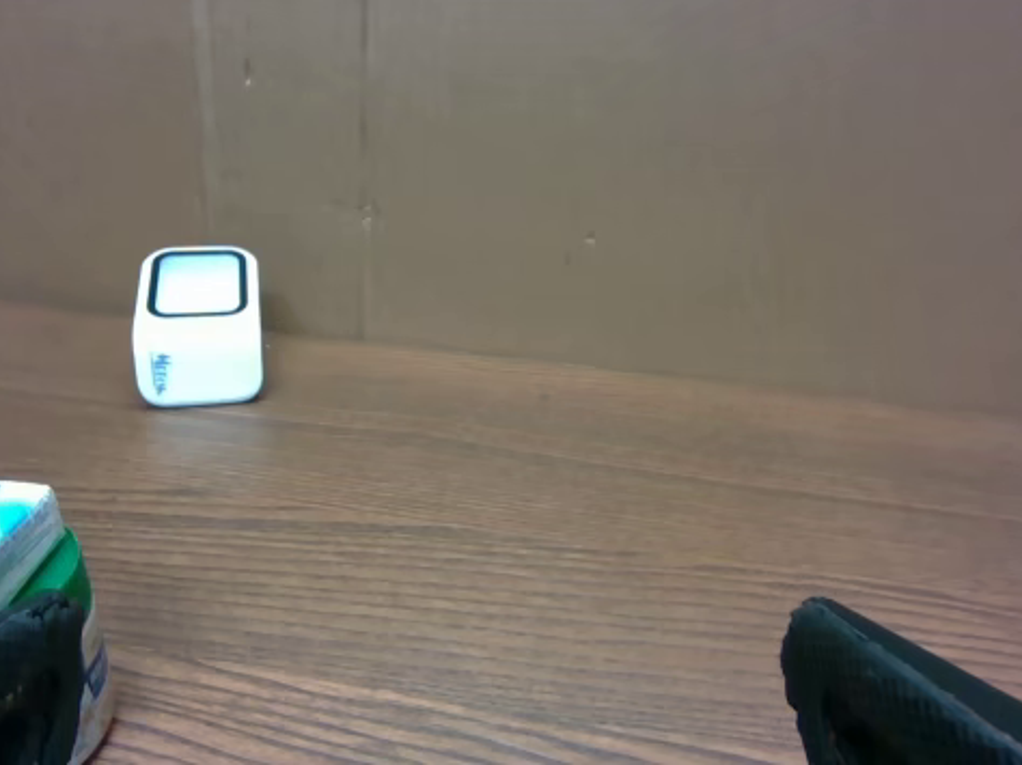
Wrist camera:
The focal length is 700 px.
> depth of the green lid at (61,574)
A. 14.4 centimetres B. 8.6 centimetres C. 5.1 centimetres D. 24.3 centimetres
D. 24.3 centimetres
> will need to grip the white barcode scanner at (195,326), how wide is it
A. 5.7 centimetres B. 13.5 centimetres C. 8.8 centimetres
C. 8.8 centimetres
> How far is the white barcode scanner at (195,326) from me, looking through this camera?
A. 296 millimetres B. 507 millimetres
B. 507 millimetres
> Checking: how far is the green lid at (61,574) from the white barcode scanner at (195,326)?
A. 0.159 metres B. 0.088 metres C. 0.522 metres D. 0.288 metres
D. 0.288 metres
